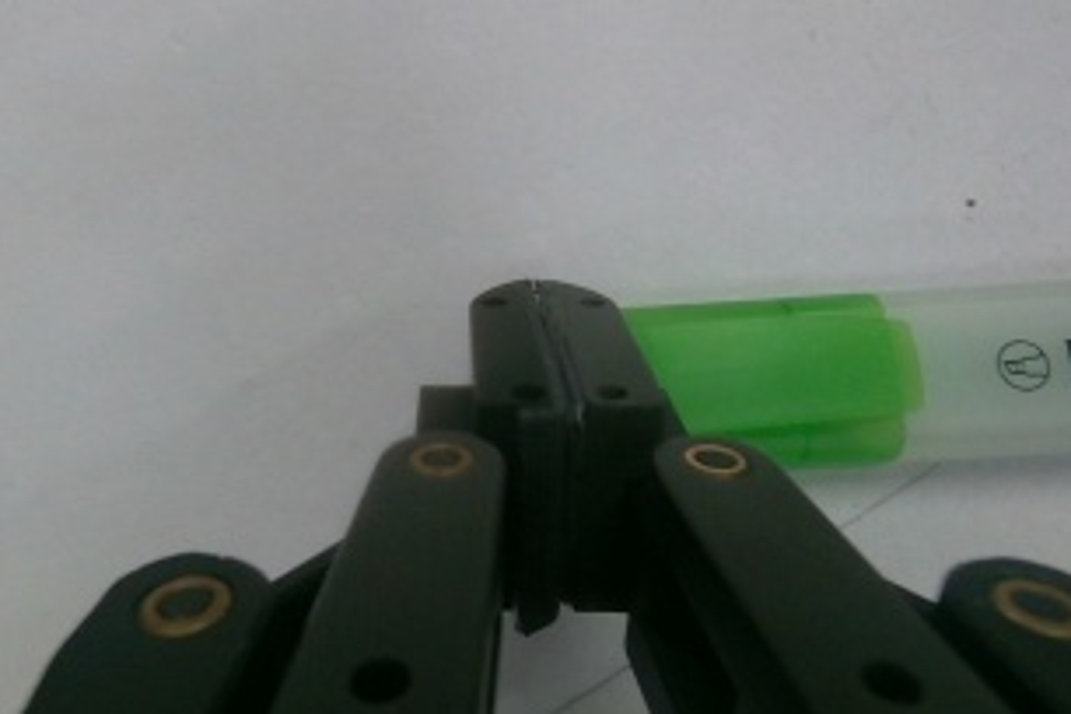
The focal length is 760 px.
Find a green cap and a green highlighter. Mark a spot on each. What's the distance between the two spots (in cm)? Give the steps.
Green cap: pixel (789, 376), depth ≈ 10.2 cm
Green highlighter: pixel (1037, 369), depth ≈ 10.6 cm
Gap in the image plane ≈ 3.7 cm
Depth gap = 10.6 - 10.2 = 0.4 cm
Total distance = sqrt(gap in the image plane^2 + depth gap^2) = sqrt(3.7^2 + 0.4^2) = 3.7 cm
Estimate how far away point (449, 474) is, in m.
0.07
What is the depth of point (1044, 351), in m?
0.11
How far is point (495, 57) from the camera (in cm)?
12.2
